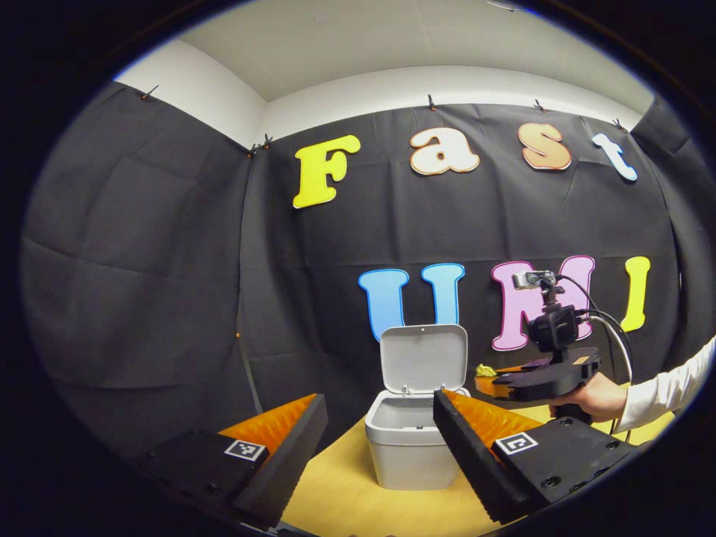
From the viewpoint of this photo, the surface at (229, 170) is 83.1 centimetres away.
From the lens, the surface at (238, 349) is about 74.1 centimetres away.
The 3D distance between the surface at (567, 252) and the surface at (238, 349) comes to 116.2 centimetres.
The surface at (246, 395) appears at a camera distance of 69.6 centimetres.
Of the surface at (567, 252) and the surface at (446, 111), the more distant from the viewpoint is the surface at (446, 111).
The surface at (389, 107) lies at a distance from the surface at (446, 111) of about 25.3 centimetres.
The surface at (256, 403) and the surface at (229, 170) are 106.4 centimetres apart.
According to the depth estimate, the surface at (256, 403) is 71.7 centimetres from the camera.
